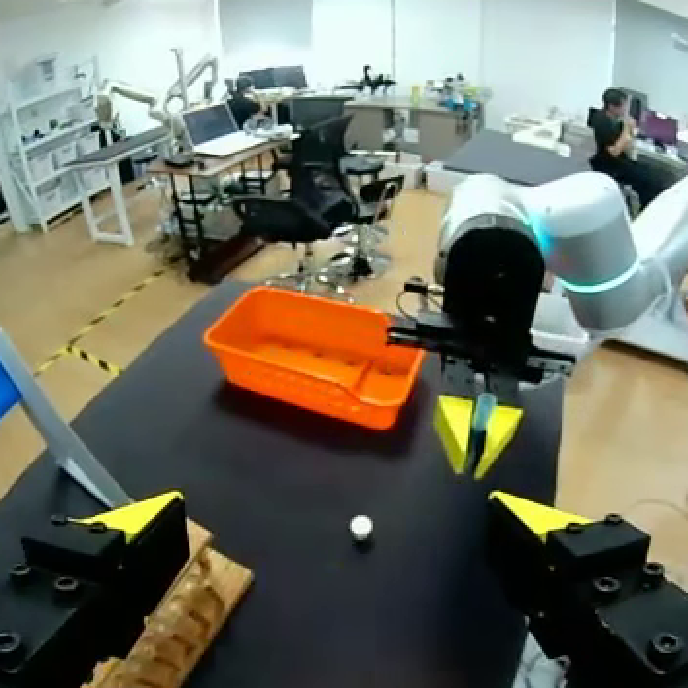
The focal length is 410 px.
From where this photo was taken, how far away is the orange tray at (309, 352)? 66.7 cm from the camera.
